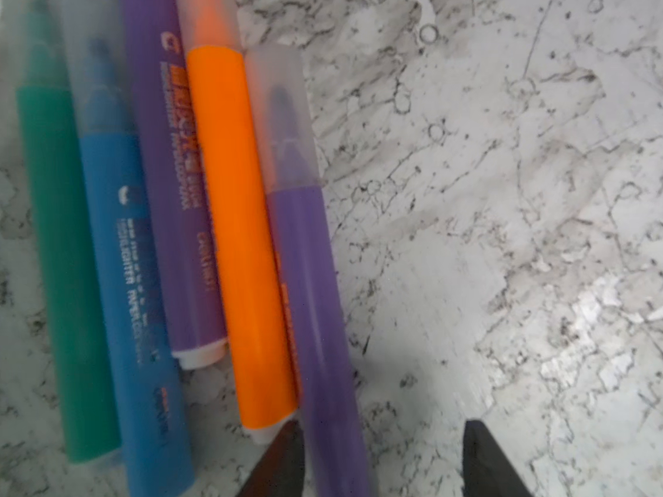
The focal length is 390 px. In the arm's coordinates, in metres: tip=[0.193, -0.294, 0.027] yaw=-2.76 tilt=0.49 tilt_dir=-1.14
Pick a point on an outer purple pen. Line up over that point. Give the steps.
Outer purple pen: pixel (320, 332)
Spot straight below the gripper: (381, 402)
Error right in the image ≈ -0.016 m
Error up in the image ≈ 0.022 m
Image right, in the arm's axes = (cos(yaw), sin(yaw)) = (cos(-2.76), sin(-2.76)) = (-0.928, -0.372)
Image up, in the arm's axes = (-sin(yaw), cos(yaw)) = (0.372, -0.928)
Move = error right × image right + error up × image up = -0.016 × (-0.928, -0.372) + 0.022 × (0.372, -0.928) = (0.023, -0.014) m
Goal = tip + move = (0.193, -0.294) + (0.023, -0.014) = (0.216, -0.308) m
Distance to move = √(0.023² + (-0.014)²) = 0.027 m
Lined up before the move (within 0.02 m)? 0.027 ≥ 0.02, so no
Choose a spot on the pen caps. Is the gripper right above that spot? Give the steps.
Pen caps: pixel (283, 118)
Spot straight below the gripper: (381, 402)
Error right in the image ≈ -0.028 m
Error up in the image ≈ 0.077 m
Image right, in the arm's axes = (cos(yaw), sin(yaw)) = (cos(-2.76), sin(-2.76)) = (-0.928, -0.372)
Image up, in the arm's axes = (-sin(yaw), cos(yaw)) = (0.372, -0.928)
Move = error right × image right + error up × image up = -0.028 × (-0.928, -0.372) + 0.077 × (0.372, -0.928) = (0.055, -0.061) m
Goal = tip + move = (0.193, -0.294) + (0.055, -0.061) = (0.248, -0.355) m
Distance to move = √(0.055² + (-0.061)²) = 0.082 m
Lined up (within 0.02 m)? 0.082 ≥ 0.02, so no
